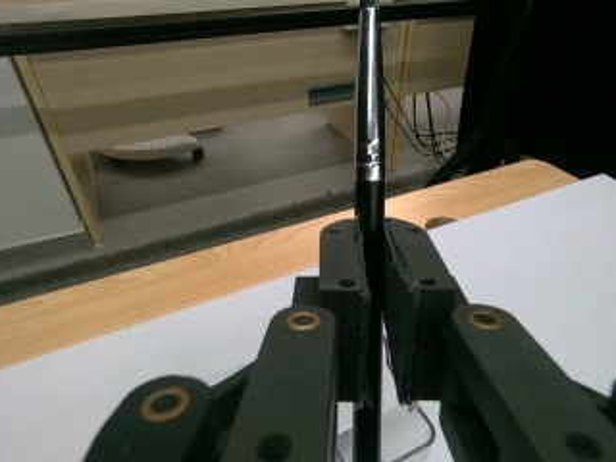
Please tell me the depth of the point at column 474, row 360 as seen from the camera. (Unit: metres)
0.06

Guess how far the thin black pen near column 366, row 145 is from the lens. (Unit: metres)
0.10

The point at column 486, row 151 and the point at column 10, row 104: which one is nearer to the camera?
point at column 10, row 104

What depth does the camera see the point at column 258, row 129 at? (Unit: metres)
2.15

The point at column 91, row 164 — depth? (Unit: metres)
1.77

